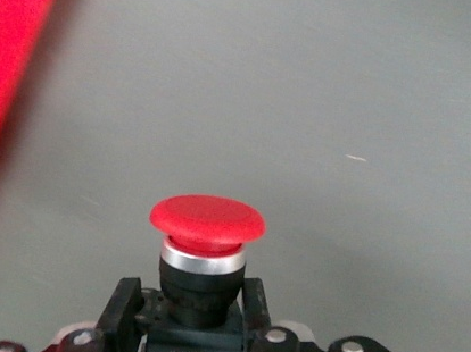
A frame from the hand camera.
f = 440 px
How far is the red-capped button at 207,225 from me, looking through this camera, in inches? 5.5 in.
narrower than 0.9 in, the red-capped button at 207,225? No.
